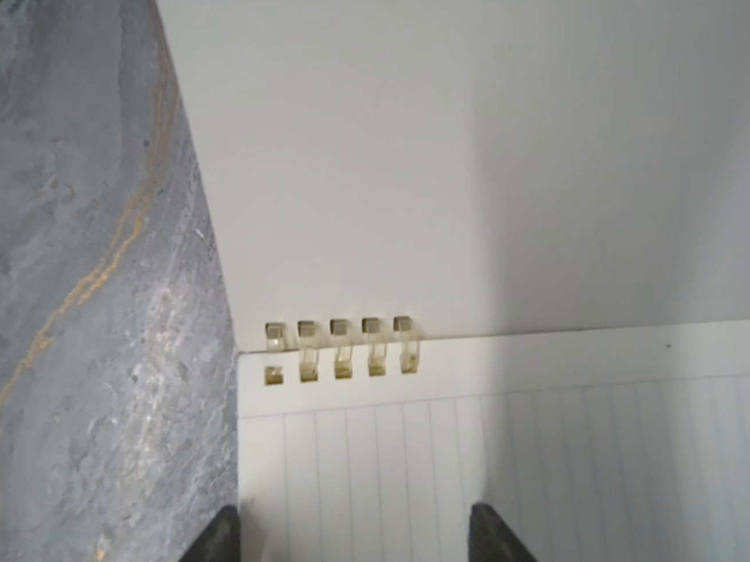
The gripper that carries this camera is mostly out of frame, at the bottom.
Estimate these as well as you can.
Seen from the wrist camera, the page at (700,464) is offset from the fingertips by 4.1 inches to the right.
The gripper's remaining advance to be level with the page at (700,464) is 1.0 inches.
